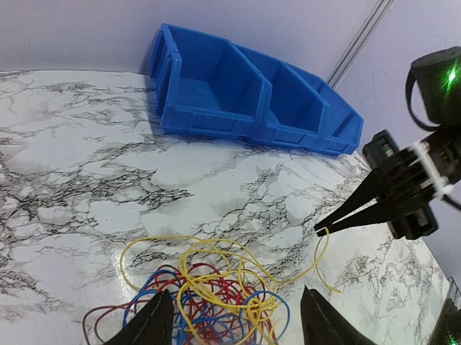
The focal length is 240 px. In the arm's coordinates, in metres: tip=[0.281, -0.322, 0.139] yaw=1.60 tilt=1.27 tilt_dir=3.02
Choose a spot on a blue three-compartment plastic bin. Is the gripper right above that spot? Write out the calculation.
Blue three-compartment plastic bin: at (221, 89)
Where the gripper would land: (174, 337)
Error right in the image ≈ 0.016 m
Error up in the image ≈ 0.433 m
Image right, in the arm's axes = (cos(yaw), sin(yaw)) = (cos(1.60), sin(1.60)) = (-0.029, 1.000)
Image up, in the arm's axes = (-sin(yaw), cos(yaw)) = (-1.000, -0.029)
Move = error right * image right + error up * image up = 0.016 * (-0.029, 1.000) + 0.433 * (-1.000, -0.029) = (-0.433, 0.003) m
Goal = tip + move = (0.281, -0.322) + (-0.433, 0.003) = (-0.152, -0.319) m
Length of the move = sqrt((-0.433)^2 + 0.003^2) = 0.433 m
Lined up (within 0.02 m)? 0.433 >= 0.02, so no
